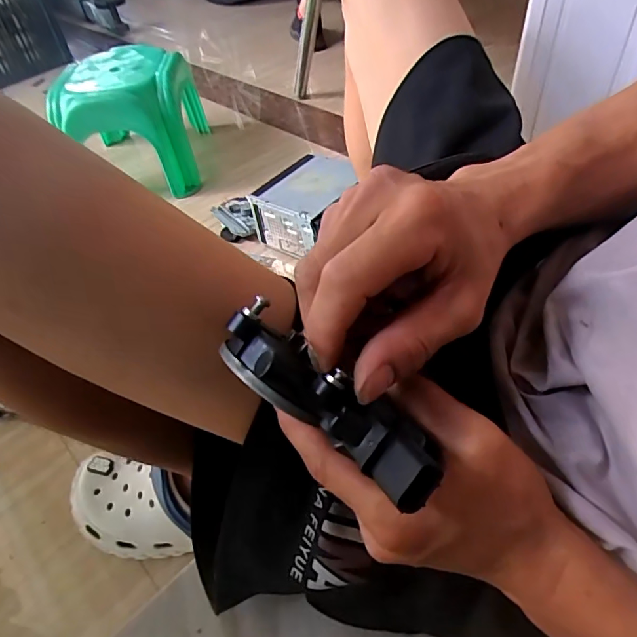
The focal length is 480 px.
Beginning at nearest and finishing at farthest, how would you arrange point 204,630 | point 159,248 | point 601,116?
point 159,248, point 601,116, point 204,630

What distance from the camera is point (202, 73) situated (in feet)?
4.176

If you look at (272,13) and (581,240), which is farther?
(272,13)

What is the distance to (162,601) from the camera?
1.268 feet

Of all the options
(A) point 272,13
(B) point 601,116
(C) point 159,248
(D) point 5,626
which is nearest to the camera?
(C) point 159,248

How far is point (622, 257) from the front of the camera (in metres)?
0.261

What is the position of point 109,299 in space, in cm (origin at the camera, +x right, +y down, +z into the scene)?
(-10.0, -0.9, 22.9)

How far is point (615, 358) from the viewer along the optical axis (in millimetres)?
232

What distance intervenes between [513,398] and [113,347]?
21.5 centimetres

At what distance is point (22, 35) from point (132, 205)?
1.411 metres

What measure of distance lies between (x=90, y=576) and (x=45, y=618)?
0.179ft

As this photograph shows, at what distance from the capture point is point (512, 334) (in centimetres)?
28.0

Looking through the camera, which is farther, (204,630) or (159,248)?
(204,630)

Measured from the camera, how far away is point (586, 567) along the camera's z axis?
212 mm

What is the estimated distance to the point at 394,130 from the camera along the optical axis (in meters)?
0.466

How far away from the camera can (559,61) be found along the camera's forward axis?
608 millimetres

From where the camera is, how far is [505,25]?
1395 mm

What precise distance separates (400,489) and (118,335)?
0.494 ft

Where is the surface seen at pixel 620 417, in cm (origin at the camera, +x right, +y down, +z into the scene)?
(13.3, 4.3, 21.1)

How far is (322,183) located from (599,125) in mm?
532

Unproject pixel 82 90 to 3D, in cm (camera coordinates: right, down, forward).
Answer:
(-43.2, -41.9, 87.7)

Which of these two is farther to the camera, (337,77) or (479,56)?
(337,77)

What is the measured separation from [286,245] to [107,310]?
1.995ft
